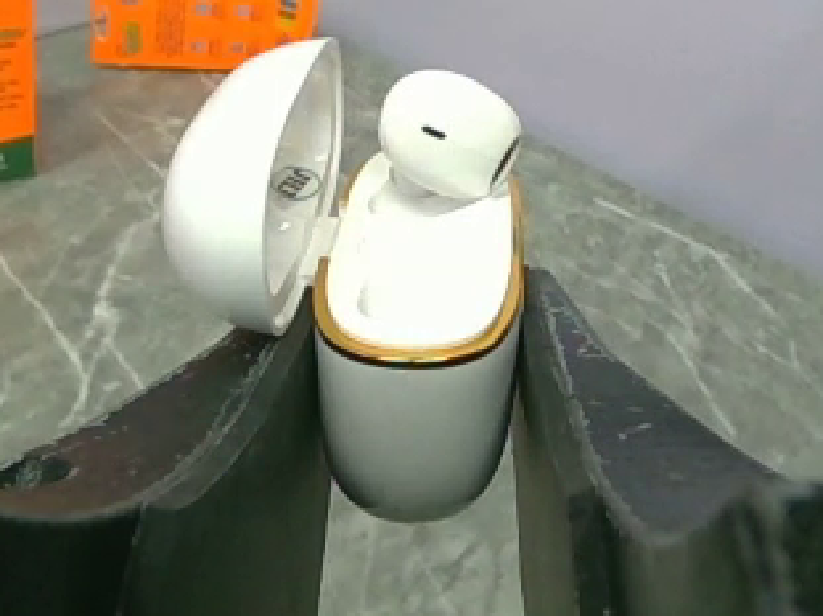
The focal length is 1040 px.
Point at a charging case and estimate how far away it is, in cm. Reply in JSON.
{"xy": [414, 368], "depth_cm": 10.4}
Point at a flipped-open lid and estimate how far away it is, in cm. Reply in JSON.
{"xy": [250, 183], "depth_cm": 10.3}
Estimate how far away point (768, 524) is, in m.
0.03
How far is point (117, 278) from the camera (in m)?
0.57
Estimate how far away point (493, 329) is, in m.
0.11
